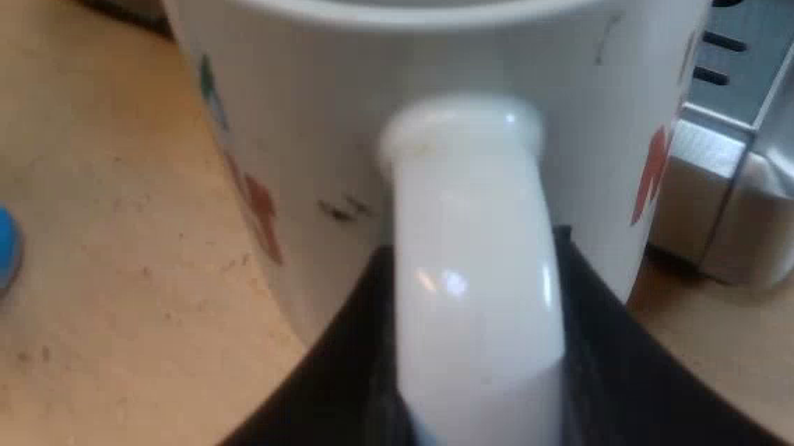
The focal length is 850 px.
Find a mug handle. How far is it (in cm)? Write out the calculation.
Position in the image: (477, 278)
Endpoints: (396, 278), (556, 266)
Span in pixels = sqrt((556 - 396)^2 + (278 - 266)^2) = 160 px
Actual span ≈ 1.7 cm
Depth = focal length * actual span / span in pixels = 850 * 1.7 / 160 = 9.0 cm
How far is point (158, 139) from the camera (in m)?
0.334
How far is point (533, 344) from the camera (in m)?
0.083
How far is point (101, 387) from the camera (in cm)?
26.6
